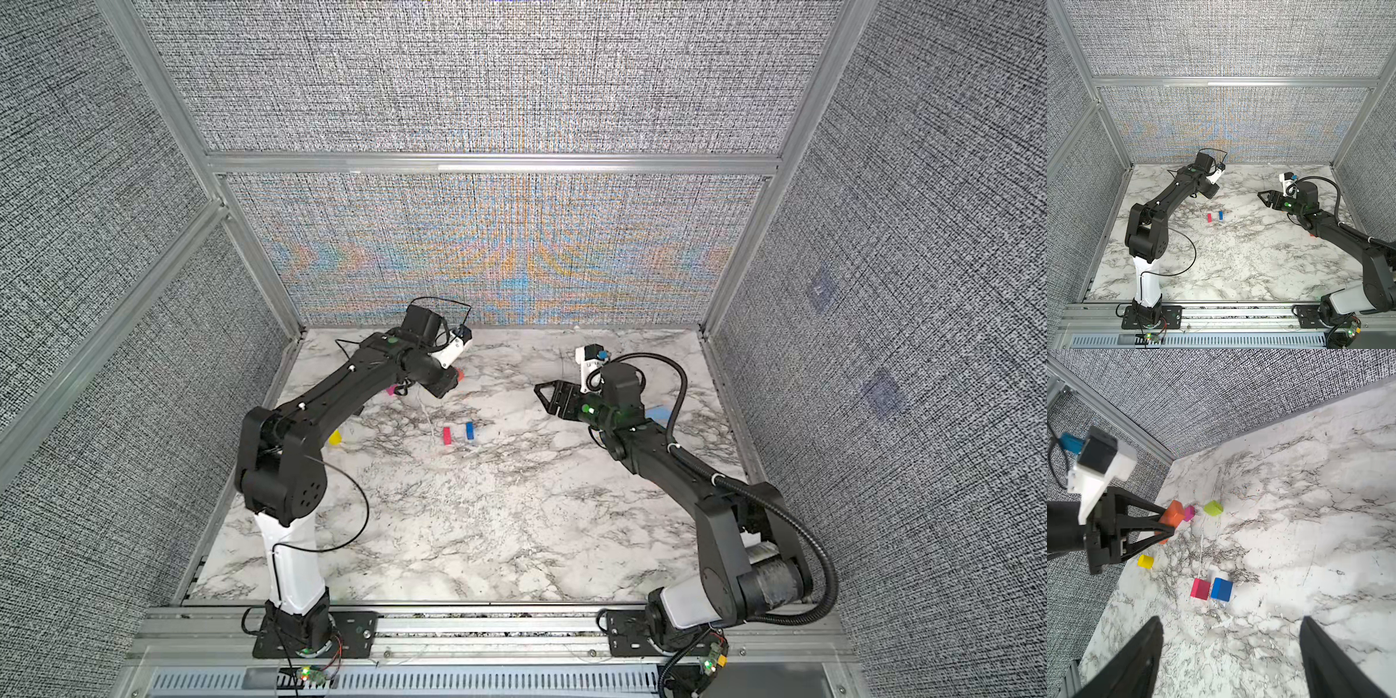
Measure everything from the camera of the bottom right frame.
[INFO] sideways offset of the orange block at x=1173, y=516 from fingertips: left: 7.9 cm
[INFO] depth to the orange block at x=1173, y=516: 27.4 cm
